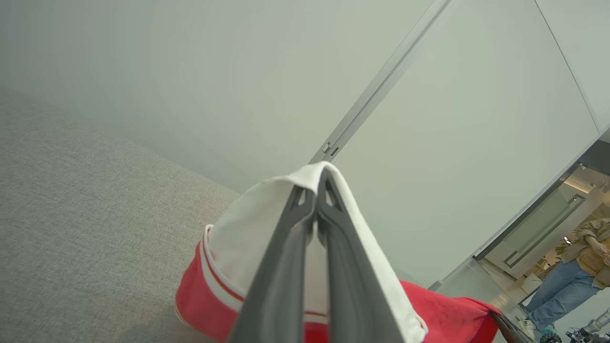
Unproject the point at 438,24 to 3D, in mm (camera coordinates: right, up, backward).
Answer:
(376, 391, -637)

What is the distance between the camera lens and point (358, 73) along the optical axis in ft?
2.14

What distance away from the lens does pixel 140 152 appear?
0.34 m

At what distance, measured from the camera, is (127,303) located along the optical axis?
176 millimetres

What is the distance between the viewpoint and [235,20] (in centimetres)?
54.9

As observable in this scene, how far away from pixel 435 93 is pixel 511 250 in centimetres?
448.5

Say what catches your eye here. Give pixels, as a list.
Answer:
- person (576, 271)

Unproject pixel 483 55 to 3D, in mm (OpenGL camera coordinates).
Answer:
(552, 336, -696)

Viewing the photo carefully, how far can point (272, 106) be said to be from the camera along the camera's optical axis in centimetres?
64.9

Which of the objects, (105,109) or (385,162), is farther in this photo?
(385,162)

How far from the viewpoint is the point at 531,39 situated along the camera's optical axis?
69.7 cm

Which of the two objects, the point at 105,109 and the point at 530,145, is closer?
the point at 105,109

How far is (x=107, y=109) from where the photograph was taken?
57.9 cm

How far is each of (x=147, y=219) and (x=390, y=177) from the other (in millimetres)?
753

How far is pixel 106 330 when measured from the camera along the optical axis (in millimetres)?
155

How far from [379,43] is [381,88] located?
0.400ft

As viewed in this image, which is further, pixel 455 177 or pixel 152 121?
pixel 455 177

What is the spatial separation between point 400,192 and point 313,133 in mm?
421
